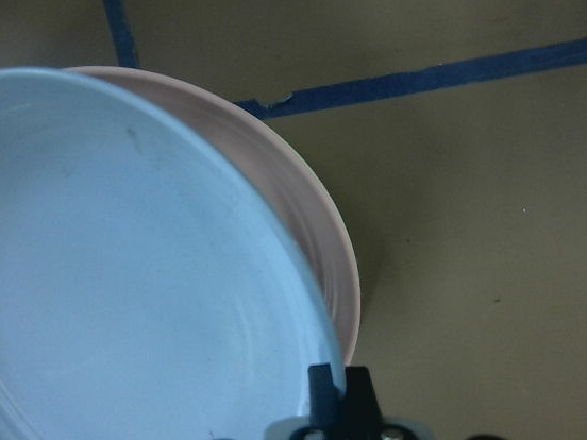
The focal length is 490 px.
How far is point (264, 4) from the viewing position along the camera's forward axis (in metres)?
0.206

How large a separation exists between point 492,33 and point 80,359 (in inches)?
8.57

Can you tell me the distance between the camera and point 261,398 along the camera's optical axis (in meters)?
0.187

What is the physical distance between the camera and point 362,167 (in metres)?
0.222

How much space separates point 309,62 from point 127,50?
82mm

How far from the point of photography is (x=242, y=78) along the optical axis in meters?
0.217

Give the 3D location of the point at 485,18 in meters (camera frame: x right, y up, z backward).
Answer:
(0.078, 0.082, -0.198)

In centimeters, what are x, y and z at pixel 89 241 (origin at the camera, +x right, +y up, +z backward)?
(-7.8, -0.8, -19.1)

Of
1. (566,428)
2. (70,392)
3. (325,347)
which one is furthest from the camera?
(566,428)

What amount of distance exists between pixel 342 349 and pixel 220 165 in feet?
0.364

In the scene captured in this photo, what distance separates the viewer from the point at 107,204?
18.5 centimetres

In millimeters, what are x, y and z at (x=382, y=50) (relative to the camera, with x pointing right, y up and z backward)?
(38, 72, -206)

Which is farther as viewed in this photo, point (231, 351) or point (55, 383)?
point (55, 383)

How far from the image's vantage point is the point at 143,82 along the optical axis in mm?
206

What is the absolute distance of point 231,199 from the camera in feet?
0.564

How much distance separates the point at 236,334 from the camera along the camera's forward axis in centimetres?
18.8

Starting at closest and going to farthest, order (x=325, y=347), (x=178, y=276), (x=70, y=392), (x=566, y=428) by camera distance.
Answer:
(x=325, y=347) → (x=178, y=276) → (x=70, y=392) → (x=566, y=428)

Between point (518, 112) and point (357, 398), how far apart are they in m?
0.142

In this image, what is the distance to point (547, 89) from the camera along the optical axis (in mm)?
203

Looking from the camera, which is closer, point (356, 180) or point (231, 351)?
point (231, 351)

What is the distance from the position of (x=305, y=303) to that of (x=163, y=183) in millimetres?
66

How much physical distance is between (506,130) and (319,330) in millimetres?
121

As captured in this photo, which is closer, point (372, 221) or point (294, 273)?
point (294, 273)
